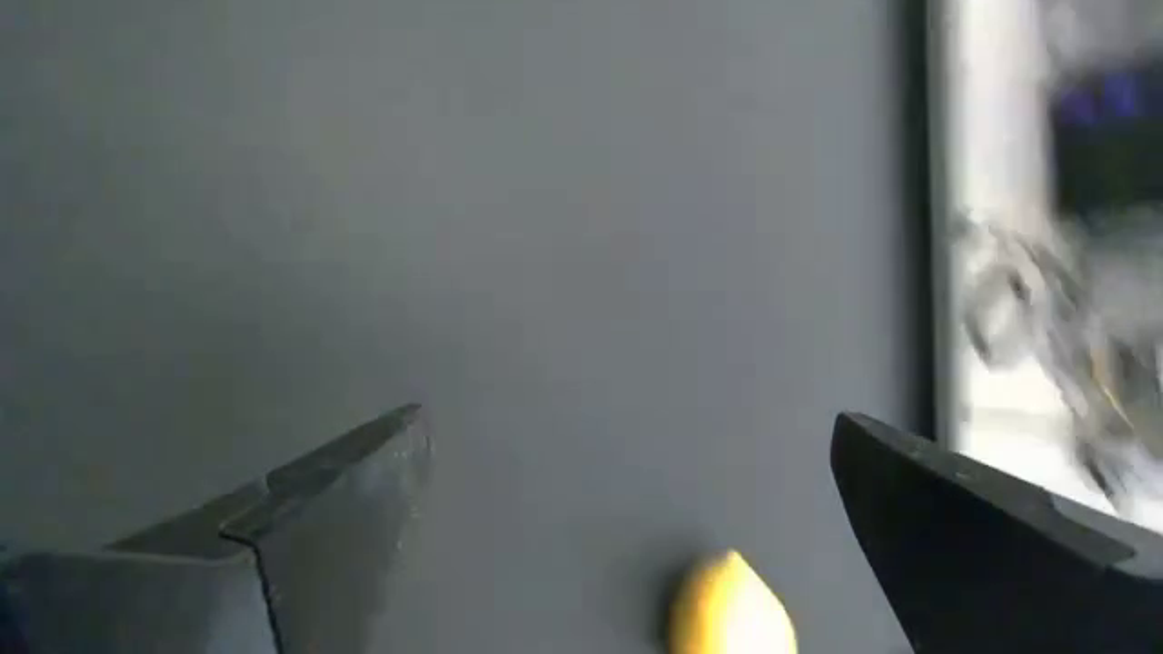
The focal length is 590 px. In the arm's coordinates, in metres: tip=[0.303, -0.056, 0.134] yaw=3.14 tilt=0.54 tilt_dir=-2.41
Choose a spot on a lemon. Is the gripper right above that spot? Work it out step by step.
Lemon: at (729, 614)
Going straight down, the gripper lands at: (471, 374)
Offset right in the picture ≈ 0.115 m
Offset up in the picture ≈ -0.114 m
Picture right, in the arm's axes = (cos(yaw), sin(yaw)) = (cos(3.14), sin(3.14)) = (-1.000, 0.002)
Picture up, in the arm's axes = (-sin(yaw), cos(yaw)) = (-0.002, -1.000)
Move = offset right × picture right + offset up × picture up = 0.115 × (-1.000, 0.002) + (-0.114) × (-0.002, -1.000) = (-0.115, 0.114) m
Goal = tip + move = (0.303, -0.056) + (-0.115, 0.114) = (0.188, 0.058) m
Length of the move = √((-0.115)² + 0.114²) = 0.162 m
Lined up (within 0.02 m)? 0.162 ≥ 0.02, so no
